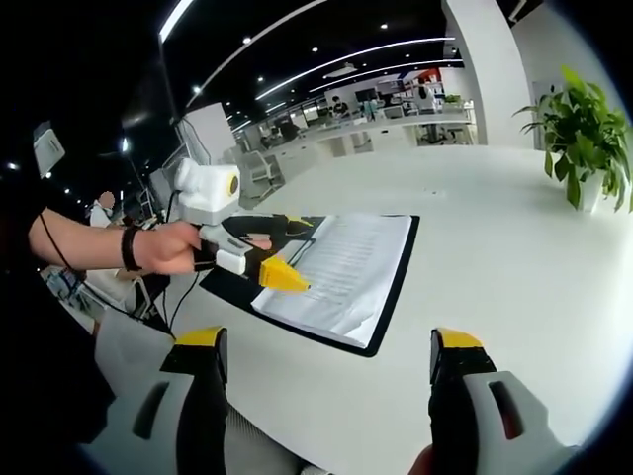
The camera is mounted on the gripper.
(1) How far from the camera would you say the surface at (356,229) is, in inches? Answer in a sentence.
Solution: The estimated depth of the surface at (356,229) from the camera is 17.4 inches.
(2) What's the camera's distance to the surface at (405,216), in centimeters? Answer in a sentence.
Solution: The surface at (405,216) appears at a camera distance of 43.5 centimeters.
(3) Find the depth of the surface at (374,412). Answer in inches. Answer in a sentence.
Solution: The surface at (374,412) appears at a camera distance of 6.3 inches.
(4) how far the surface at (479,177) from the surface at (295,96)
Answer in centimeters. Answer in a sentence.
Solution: A straight line from the surface at (479,177) to the surface at (295,96) would be 546.0 centimeters long.
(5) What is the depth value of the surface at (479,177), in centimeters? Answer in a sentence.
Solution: In this image, the depth of the surface at (479,177) is roughly 48.3 centimeters.
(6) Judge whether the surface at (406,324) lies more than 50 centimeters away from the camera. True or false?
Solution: False
